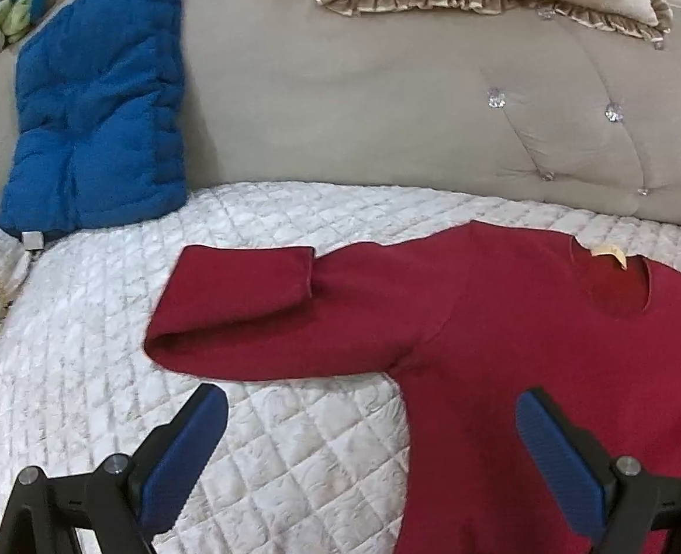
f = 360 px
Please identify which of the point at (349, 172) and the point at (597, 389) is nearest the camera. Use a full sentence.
Checking the point at (349, 172) against the point at (597, 389), the one with less depth is the point at (597, 389).
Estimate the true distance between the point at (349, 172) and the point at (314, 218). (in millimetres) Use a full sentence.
The straight-line distance between the point at (349, 172) and the point at (314, 218) is 109 millimetres.
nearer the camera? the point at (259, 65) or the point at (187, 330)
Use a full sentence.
Of the two, the point at (259, 65) and the point at (187, 330), the one nearest the camera is the point at (187, 330).
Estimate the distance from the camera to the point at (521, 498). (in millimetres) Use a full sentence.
In camera coordinates, the point at (521, 498) has a depth of 161 millimetres.
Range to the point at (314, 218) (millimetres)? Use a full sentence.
From where the picture was taken, the point at (314, 218) is about 433 millimetres away.
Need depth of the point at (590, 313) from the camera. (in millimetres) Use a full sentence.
The point at (590, 313) appears at a camera distance of 264 millimetres.
